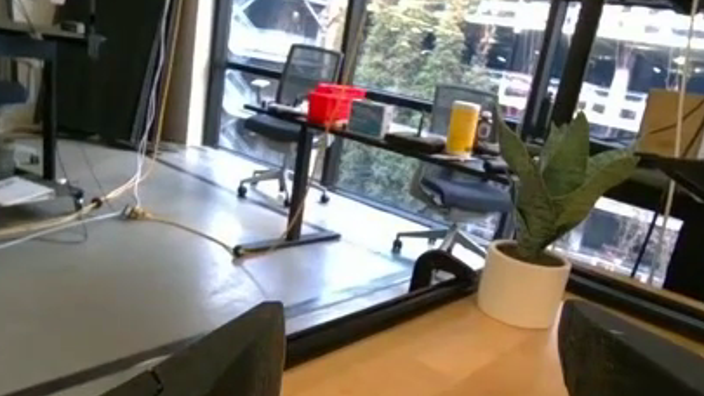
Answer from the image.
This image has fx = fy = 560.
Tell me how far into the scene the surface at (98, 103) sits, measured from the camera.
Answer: About 172.0 inches
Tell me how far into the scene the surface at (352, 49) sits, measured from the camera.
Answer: About 161.8 inches
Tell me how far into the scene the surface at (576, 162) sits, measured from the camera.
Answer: About 23.0 inches
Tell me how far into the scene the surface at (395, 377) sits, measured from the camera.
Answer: About 18.5 inches
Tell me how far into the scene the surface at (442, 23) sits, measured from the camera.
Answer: About 148.0 inches
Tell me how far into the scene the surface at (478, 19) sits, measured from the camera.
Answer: About 143.4 inches
